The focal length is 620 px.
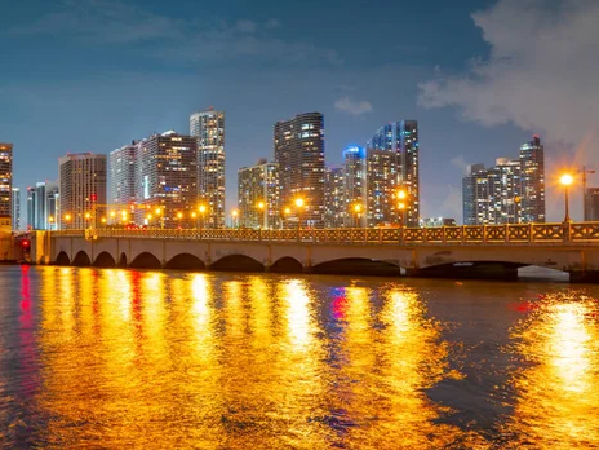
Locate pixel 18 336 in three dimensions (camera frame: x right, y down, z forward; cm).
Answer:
(-970, 386, 2109)

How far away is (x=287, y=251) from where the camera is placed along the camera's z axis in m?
62.4

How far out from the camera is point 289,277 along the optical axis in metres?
56.0

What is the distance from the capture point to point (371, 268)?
69.9 m

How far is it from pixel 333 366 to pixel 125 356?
5845 millimetres

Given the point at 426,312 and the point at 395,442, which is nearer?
the point at 395,442

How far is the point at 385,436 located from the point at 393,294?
1081 inches

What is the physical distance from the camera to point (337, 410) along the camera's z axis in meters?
11.1

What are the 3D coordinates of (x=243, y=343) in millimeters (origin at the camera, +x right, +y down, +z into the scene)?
(-1731, 3639, 18975)

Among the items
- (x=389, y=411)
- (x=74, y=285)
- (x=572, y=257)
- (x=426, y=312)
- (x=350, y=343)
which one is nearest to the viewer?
(x=389, y=411)

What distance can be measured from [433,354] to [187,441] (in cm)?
917

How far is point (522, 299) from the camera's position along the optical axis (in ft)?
112

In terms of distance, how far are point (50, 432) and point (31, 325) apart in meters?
16.0

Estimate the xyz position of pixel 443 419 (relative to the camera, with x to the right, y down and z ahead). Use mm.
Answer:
(2442, 3302, 10562)

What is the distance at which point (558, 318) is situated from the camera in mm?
24694

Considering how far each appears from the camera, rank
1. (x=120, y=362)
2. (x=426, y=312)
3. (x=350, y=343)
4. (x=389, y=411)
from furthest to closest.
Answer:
(x=426, y=312)
(x=350, y=343)
(x=120, y=362)
(x=389, y=411)

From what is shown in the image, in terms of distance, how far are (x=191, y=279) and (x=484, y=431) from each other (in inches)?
1882

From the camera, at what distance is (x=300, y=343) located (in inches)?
744

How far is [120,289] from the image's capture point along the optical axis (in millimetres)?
46365

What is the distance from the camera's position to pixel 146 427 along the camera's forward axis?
10106 mm

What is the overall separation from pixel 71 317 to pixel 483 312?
1814 centimetres

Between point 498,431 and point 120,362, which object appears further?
point 120,362

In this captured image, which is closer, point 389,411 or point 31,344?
point 389,411
